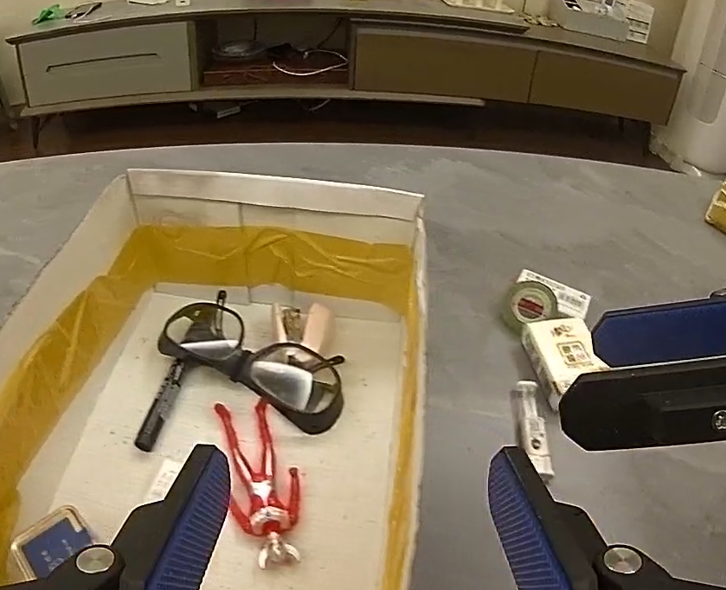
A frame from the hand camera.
Query: Which sits further from the lens, point (x=625, y=68) or point (x=139, y=567)? Reply in plain English.
Result: Checking point (x=139, y=567) against point (x=625, y=68), the farther from the camera turns out to be point (x=625, y=68).
Query: Taking depth into account, what's the distance between point (x=594, y=55) and point (x=5, y=492), in centimeters? Reply in plain English.
Result: The segment joining point (x=594, y=55) and point (x=5, y=492) has a length of 182.2 cm.
Query: In three-dimensional space, how far apart are point (x=625, y=68) and point (x=378, y=306), in centimeters? Reply in plain English.
Result: The direct distance between point (x=625, y=68) and point (x=378, y=306) works out to 160.1 cm.
Query: camera to point (x=594, y=55) distance pls
(Unit: centimeters) Reply in plain English.
Result: Measured from the camera, point (x=594, y=55) is 150.0 cm away.
Query: hey which is further back, point (x=378, y=306) or point (x=472, y=136)
Reply in plain English.
Result: Comparing point (x=378, y=306) with point (x=472, y=136), the object at greater depth is point (x=472, y=136).
Query: From the camera, how far is point (x=5, y=492), in centimeters? Reply in plain English.
Result: The distance between the lens and point (x=5, y=492) is 23.9 cm.
Query: Determine whether point (x=256, y=279) is located at a distance greater than 20 cm from the camera. Return a boolean.
Result: True
Query: Find the real distance, not the image one, between point (x=472, y=136) and point (x=139, y=567). (Unit: centimeters) Reply in plain English.
Result: The distance from point (x=472, y=136) to point (x=139, y=567) is 176.7 cm.
